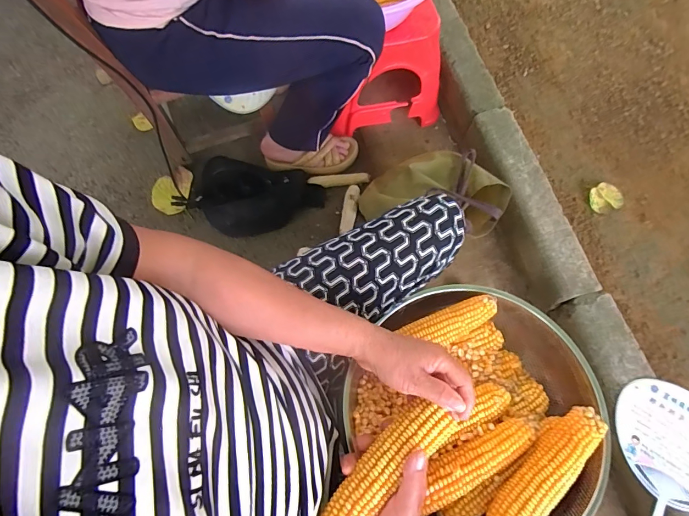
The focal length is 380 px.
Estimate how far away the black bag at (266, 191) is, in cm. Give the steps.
Edge pixels: (199, 182), (323, 206)
True size ≈ 31.4 cm
Apparent size = sqrt((323 - 199)^2 + (206 - 182)^2) = 126 px
Depth = focal length * true size / apparent size = 380 * 31.4 / 126 = 94.7 cm
